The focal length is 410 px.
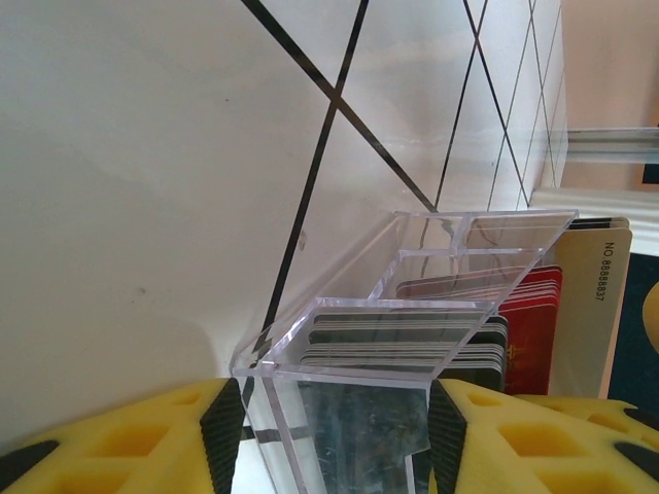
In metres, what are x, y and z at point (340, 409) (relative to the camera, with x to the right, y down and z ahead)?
(0.003, 0.039, 0.099)

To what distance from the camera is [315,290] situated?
0.130 m

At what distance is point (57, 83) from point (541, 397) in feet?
0.500

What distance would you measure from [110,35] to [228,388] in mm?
70

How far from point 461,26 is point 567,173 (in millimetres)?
595

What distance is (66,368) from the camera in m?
0.071

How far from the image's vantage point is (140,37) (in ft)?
0.238

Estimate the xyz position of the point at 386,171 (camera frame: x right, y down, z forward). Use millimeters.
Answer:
(23, -30, 157)

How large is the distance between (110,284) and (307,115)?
68 mm

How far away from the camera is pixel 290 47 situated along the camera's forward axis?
10.4 centimetres

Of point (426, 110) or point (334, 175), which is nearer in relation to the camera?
point (334, 175)

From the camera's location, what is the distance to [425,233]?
0.161 meters

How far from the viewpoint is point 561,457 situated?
0.059 meters

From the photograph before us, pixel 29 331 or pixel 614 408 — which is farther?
pixel 614 408

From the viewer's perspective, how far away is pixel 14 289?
6.3 cm

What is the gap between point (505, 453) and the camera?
6.0 cm
